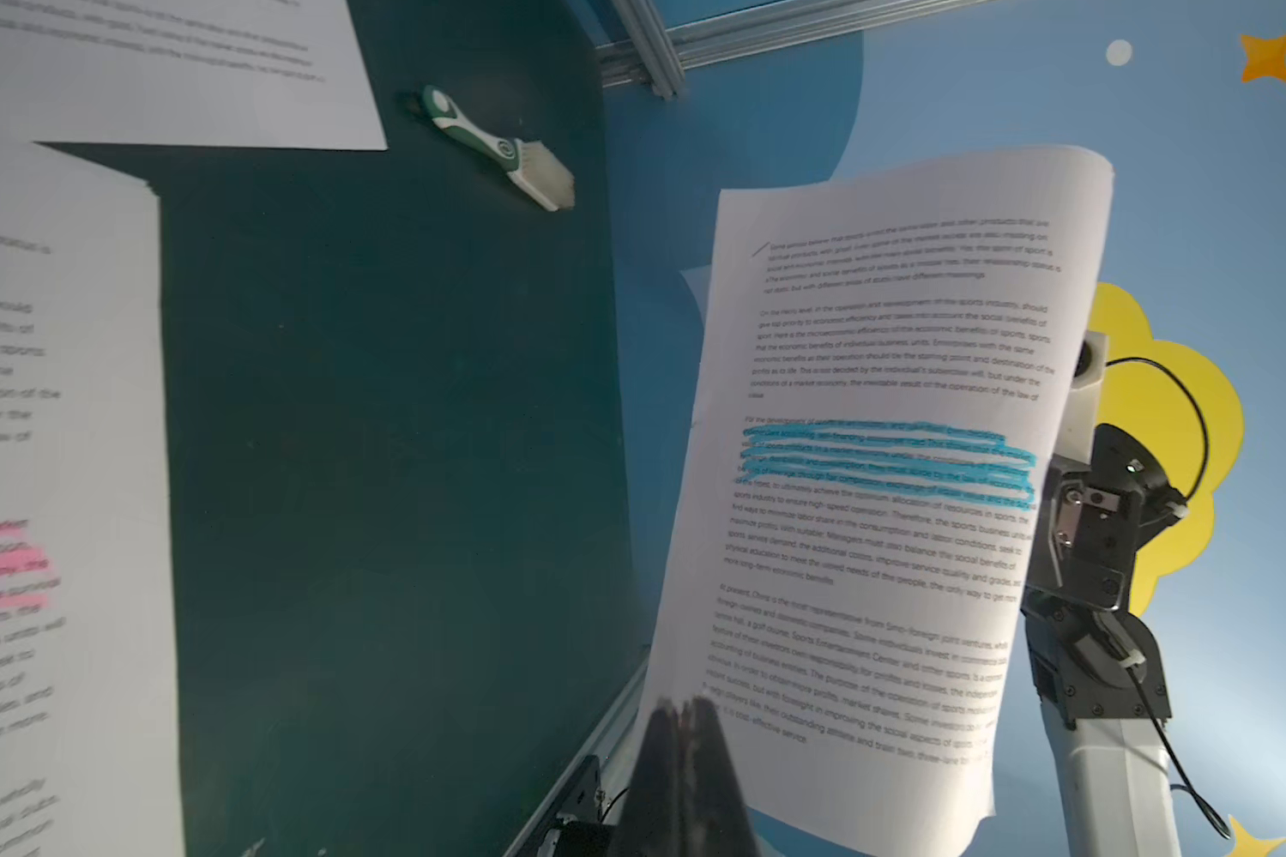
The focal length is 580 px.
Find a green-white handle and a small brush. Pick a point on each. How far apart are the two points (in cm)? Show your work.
Green-white handle: pixel (443, 111), depth: about 37.7 cm
Small brush: pixel (529, 161), depth: about 46.3 cm
Difference in the image plane: about 3.3 cm
Depth difference = 46.3 - 37.7 = 8.6 cm
Straight-line distance = sqrt(difference in the image plane^2 + depth difference^2) = sqrt(3.3^2 + 8.6^2) = 9.2 cm
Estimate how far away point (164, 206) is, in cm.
22.3
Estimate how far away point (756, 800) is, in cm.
11.2
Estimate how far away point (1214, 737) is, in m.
0.602
